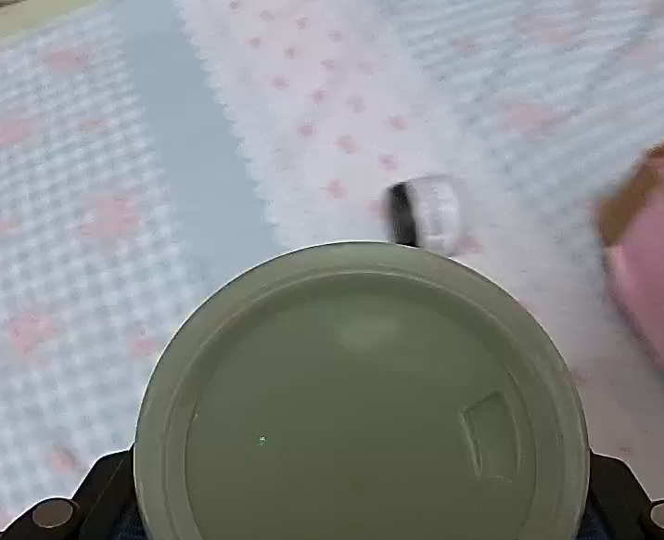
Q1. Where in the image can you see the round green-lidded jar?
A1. (362, 464)

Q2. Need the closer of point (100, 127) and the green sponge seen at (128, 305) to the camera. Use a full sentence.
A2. This photo doesn't show any green sponge.

